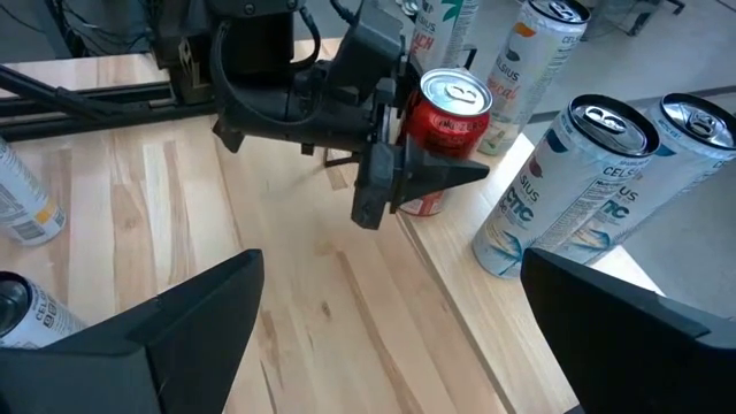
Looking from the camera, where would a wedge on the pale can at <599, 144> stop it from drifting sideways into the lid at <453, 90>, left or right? left
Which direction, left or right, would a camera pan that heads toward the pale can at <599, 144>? right
